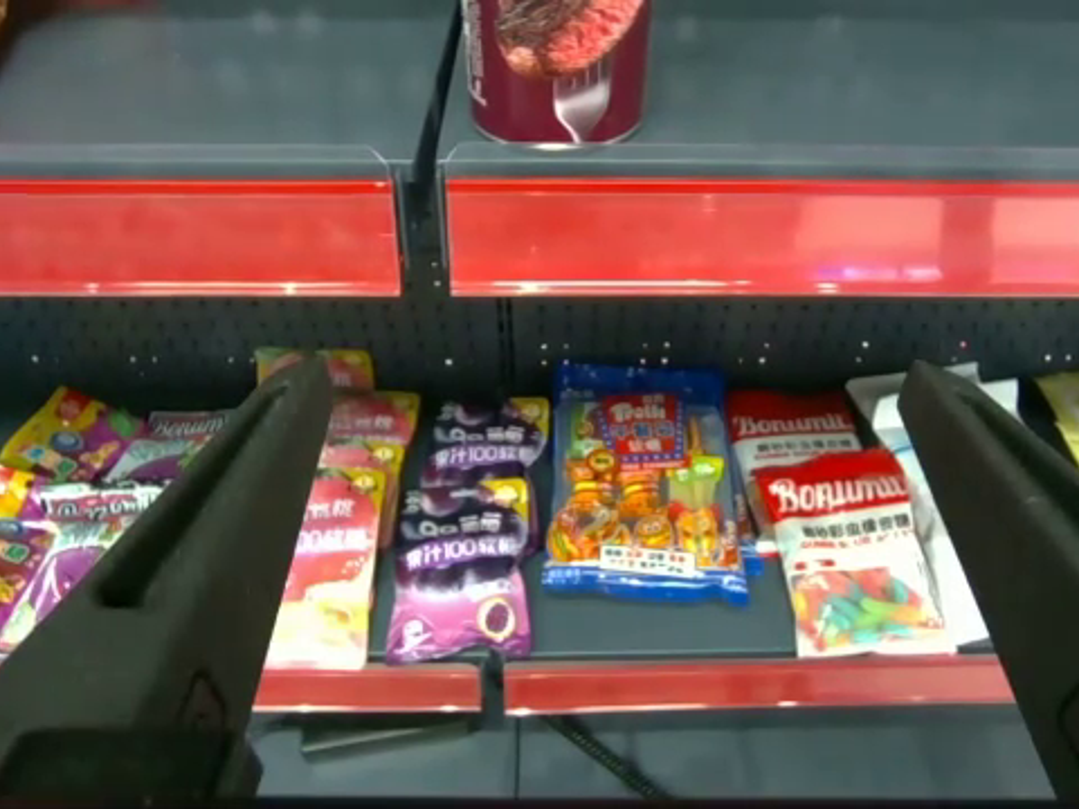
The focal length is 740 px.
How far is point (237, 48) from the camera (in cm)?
32.6
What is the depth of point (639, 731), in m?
0.916
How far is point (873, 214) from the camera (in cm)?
25.5
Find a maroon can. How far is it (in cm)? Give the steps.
Location: (554, 48)
Edges: (468, 71), (644, 71)
Span in the image = 644 - 468 = 176 px
True span ≈ 6.1 cm
Distance = focal length * true span / span in the image = 740 * 6.1 / 176 = 25.6 cm
